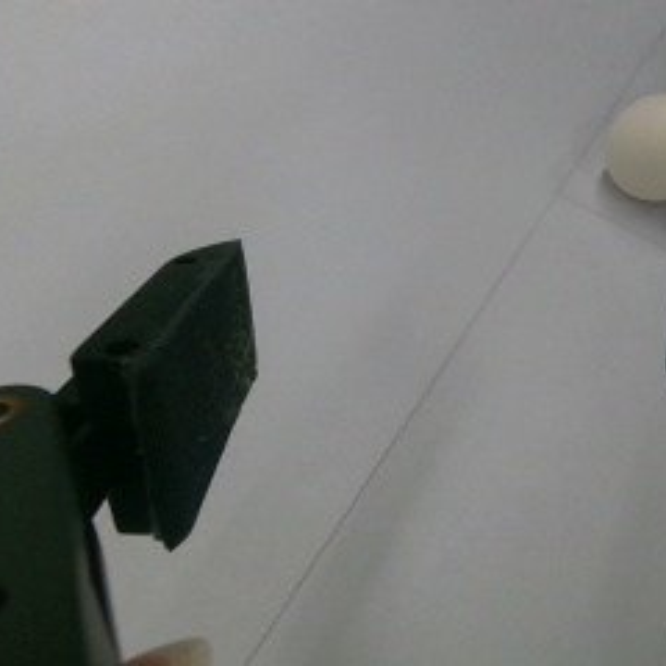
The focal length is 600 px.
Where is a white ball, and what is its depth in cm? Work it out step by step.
Position in the image: (659, 131)
Opposite edges: (660, 95), (660, 198)
Apparent span = 198 − 95 = 103 px
Real span ≈ 3.7 cm
Depth = focal length × real span ÷ apparent span = 600 × 3.7 ÷ 103 = 21.6 cm
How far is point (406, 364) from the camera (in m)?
0.195
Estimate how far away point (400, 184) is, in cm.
23.7
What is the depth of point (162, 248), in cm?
20.8
